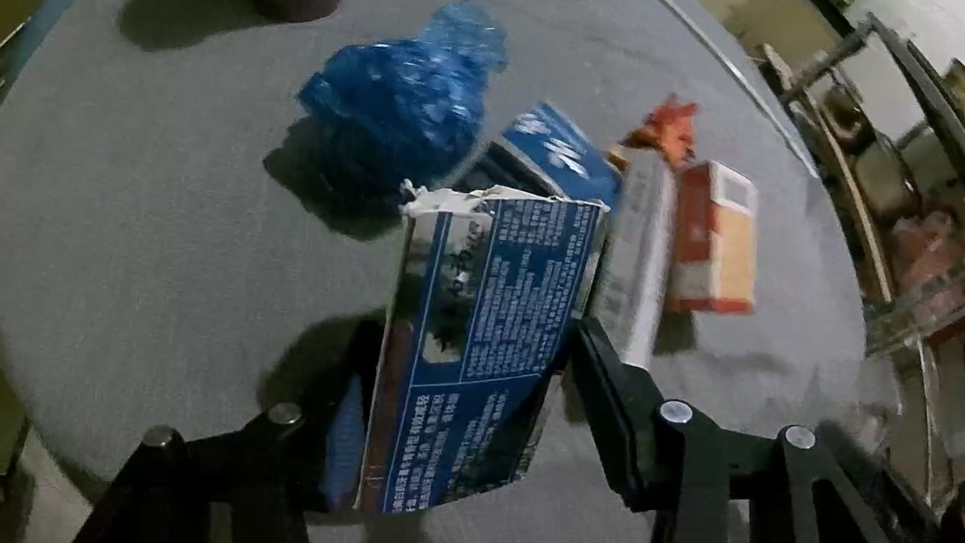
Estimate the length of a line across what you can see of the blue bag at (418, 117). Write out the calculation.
Actual size ≈ 6.0 cm
Opposite edges: (387, 40), (444, 178)
Apparent size = √((444 - 387)² + (178 - 40)²) = 149 px
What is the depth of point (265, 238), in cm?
16.7
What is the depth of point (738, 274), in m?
0.205
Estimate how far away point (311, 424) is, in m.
0.071
